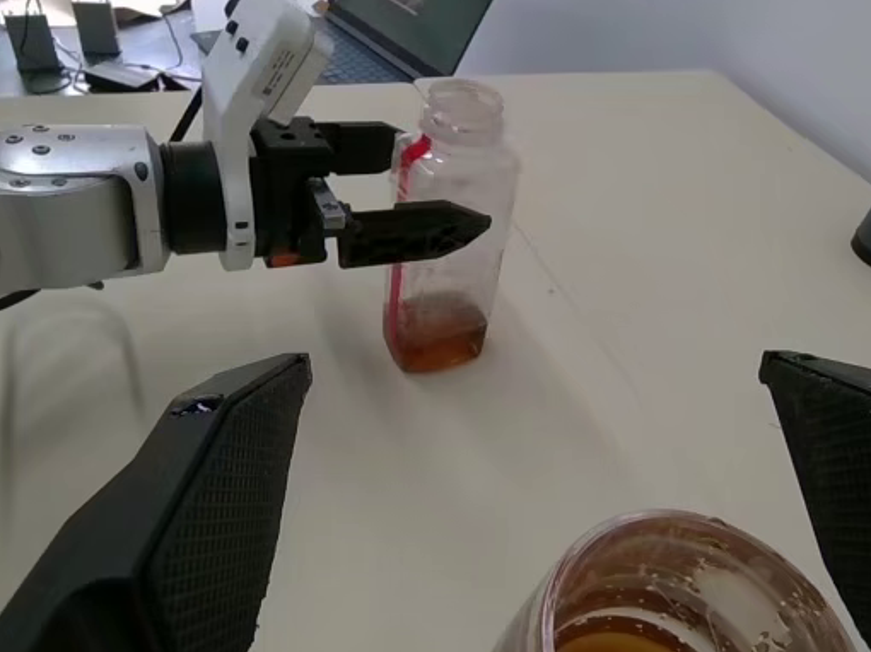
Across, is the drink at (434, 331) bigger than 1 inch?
yes
